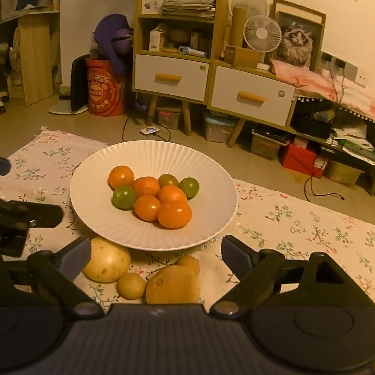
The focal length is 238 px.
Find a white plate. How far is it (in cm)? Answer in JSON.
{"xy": [202, 171], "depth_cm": 34.5}
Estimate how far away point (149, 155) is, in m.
0.369
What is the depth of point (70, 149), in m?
0.425
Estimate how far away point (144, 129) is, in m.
1.210
